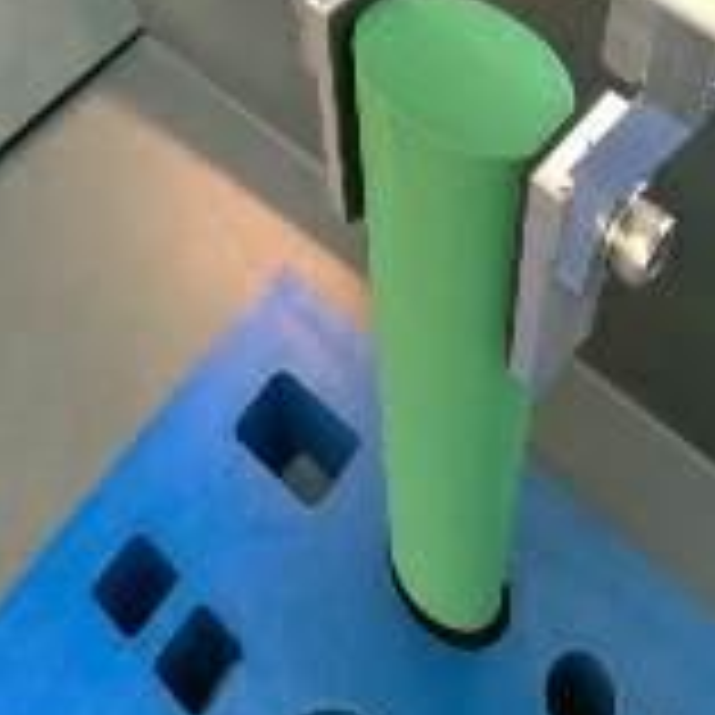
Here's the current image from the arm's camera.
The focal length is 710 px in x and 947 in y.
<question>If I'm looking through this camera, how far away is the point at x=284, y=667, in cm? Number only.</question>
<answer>22.8</answer>
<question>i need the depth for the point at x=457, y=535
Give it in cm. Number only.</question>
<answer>17.7</answer>
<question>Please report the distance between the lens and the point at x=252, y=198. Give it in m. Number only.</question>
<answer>0.392</answer>
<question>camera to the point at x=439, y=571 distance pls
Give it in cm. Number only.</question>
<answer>18.9</answer>
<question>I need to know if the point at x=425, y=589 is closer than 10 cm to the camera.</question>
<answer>No.</answer>
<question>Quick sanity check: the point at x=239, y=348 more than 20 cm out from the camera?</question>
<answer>Yes.</answer>
